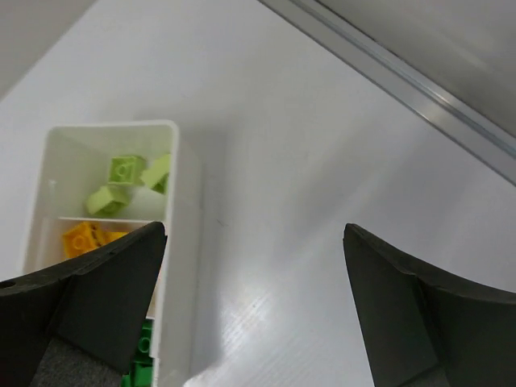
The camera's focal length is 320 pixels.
gripper has to go left to reach the green lego near (126, 168)? Write 1 for yes and 0 for no. -> 1
Along the gripper's forward direction, how far do the fingertips have left to the yellow lego near (86, 237)? -> 8.6 cm
Right or left: which way to slide the gripper toward the yellow lego near (86, 237)? -> Left
